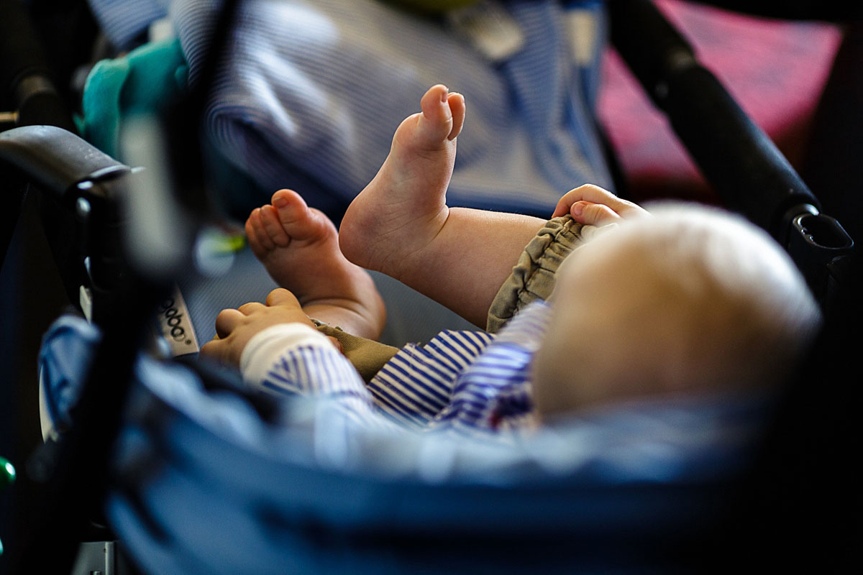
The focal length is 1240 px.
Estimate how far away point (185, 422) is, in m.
0.594
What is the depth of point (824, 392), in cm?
53.8
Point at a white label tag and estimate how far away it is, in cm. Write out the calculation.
Position in the image: (177, 325)
Edge pixels: (174, 285), (185, 354)
Apparent size = sqrt((185 - 174)^2 + (354 - 285)^2) = 70 px
True size: about 4.4 cm
Depth = focal length * true size / apparent size = 1240 * 4.4 / 70 = 77.9 cm
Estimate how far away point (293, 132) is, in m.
1.075
